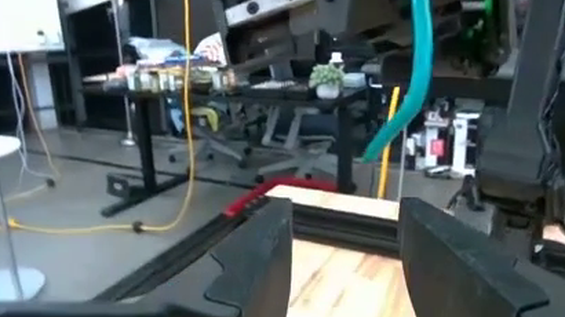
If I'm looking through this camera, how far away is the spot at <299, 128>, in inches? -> 118.4 in.
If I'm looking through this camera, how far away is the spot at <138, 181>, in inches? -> 127.4 in.
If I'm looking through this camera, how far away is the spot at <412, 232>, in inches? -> 3.5 in.
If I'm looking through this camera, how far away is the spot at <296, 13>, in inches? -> 8.7 in.
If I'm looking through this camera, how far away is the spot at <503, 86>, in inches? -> 33.3 in.
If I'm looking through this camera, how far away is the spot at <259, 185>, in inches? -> 121.7 in.
